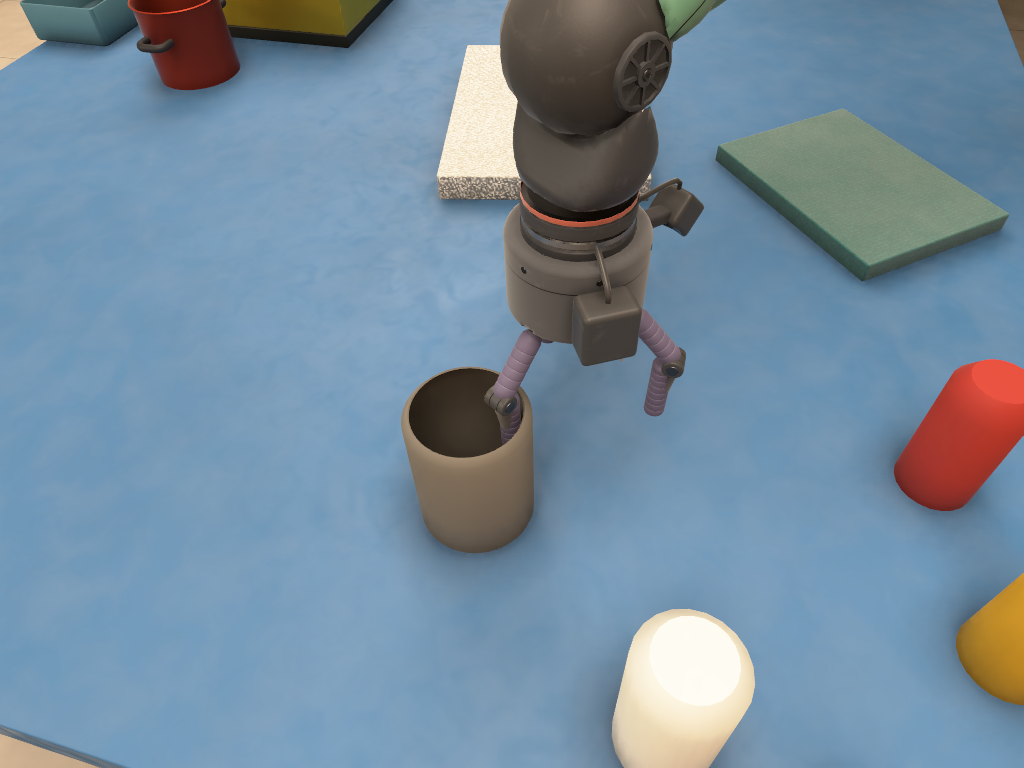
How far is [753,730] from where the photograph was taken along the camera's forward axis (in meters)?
0.429

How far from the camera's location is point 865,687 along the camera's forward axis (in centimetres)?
44.3

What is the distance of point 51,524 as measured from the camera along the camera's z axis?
21.20 inches

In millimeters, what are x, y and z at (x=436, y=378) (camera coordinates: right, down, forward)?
(-51, -4, 483)

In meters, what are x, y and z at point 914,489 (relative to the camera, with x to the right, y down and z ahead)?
(0.292, 0.076, 0.522)

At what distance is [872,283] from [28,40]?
137.54 inches

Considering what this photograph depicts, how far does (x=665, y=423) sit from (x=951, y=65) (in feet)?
2.483

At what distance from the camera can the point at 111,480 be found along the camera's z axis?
56.3 cm

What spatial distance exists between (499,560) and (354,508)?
0.118m

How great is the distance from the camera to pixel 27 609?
0.494 meters

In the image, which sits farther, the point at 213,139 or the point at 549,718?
the point at 213,139

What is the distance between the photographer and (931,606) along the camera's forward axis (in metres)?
0.475

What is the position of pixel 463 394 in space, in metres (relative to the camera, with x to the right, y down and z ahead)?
(-0.034, 0.007, 0.505)

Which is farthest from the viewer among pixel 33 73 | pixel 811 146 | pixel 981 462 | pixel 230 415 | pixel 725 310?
pixel 33 73

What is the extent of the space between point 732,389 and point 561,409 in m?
0.145

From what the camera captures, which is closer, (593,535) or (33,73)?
(593,535)

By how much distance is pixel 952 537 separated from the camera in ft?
1.665

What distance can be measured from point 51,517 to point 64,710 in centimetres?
15.5

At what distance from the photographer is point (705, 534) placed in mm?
515

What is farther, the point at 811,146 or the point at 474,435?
the point at 811,146

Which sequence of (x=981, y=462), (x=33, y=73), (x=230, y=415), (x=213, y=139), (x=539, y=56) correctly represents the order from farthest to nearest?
(x=33, y=73) → (x=213, y=139) → (x=230, y=415) → (x=981, y=462) → (x=539, y=56)

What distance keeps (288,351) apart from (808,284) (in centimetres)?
49.1

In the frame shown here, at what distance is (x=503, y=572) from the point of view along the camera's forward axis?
1.643 ft
